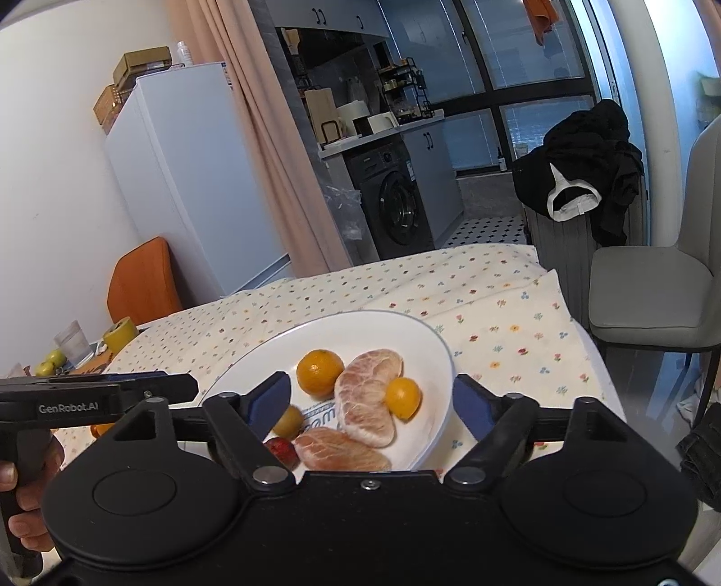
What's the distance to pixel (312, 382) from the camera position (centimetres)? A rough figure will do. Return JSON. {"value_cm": 24}
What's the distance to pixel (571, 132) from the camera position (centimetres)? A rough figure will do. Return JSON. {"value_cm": 82}
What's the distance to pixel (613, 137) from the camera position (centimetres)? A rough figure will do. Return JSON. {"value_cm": 72}
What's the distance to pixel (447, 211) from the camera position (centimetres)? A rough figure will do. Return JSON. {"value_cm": 241}
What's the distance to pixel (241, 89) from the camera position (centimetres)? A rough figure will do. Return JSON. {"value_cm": 104}
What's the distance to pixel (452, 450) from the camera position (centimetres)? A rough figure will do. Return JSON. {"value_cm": 19}
